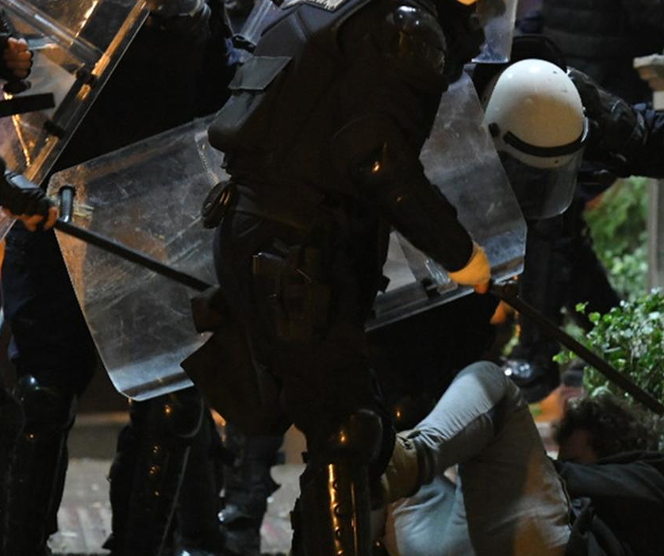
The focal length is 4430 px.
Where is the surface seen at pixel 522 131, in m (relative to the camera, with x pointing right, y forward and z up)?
(0.51, 11.79, 0.39)

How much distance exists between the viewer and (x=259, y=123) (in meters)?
10.1

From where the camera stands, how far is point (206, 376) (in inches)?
415

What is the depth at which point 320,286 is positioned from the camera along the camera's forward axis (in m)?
10.0

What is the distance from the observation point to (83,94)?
39.5 feet

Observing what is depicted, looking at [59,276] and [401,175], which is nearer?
[401,175]

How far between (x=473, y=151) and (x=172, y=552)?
2.63 m

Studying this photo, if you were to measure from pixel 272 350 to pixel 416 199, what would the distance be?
1.95 feet

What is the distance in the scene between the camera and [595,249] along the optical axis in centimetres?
1887

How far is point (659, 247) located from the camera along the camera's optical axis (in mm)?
16273

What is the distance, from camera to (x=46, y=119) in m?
12.0

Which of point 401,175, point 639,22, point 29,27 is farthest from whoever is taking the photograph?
point 639,22

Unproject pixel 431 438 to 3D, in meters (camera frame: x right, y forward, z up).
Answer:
(0.24, 10.85, -0.39)

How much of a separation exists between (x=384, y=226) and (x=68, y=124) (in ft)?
5.87

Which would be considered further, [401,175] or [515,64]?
[515,64]

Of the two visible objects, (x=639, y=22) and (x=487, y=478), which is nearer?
(x=487, y=478)

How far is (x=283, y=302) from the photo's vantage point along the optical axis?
10.0m

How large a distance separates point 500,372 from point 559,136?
2.43 feet

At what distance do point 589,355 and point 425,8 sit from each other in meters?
1.34

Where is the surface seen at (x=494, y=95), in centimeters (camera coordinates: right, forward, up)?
(44, 1197, 49)

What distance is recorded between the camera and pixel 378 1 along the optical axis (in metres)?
9.93

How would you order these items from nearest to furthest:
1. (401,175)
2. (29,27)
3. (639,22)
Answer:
(401,175)
(29,27)
(639,22)

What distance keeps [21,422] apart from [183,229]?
1122 mm
